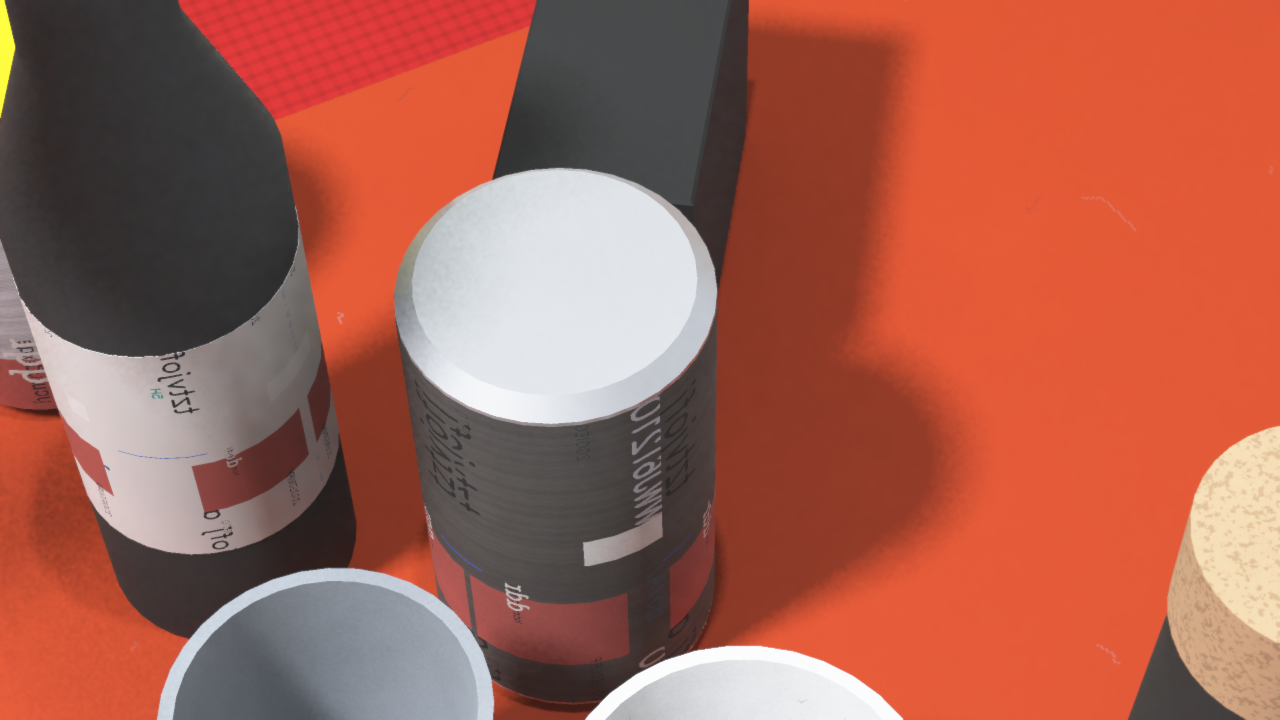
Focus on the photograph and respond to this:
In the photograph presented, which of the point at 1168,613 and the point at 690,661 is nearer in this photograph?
the point at 1168,613

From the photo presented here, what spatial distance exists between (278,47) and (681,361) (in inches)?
60.36

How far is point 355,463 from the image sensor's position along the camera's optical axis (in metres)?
0.65

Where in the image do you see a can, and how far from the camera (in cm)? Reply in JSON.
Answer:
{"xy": [565, 425], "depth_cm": 51.3}

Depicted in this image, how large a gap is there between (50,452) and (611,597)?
0.551ft

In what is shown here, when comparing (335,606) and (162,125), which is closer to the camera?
(162,125)

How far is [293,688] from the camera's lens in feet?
1.79

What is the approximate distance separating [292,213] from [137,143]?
5.1 cm

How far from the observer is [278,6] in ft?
6.67

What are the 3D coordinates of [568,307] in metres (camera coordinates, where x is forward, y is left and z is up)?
(0.524, 0.014, 0.011)

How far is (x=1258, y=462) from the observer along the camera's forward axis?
284 millimetres

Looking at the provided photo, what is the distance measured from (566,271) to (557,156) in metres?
0.07

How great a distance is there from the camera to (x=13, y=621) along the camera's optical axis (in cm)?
62.5

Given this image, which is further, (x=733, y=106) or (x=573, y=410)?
(x=733, y=106)

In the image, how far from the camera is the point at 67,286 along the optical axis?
0.51 m

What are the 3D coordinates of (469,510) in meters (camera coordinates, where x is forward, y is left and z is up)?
(0.549, 0.036, -0.032)

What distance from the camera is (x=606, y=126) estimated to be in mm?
596

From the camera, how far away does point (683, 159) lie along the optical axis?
58.9cm
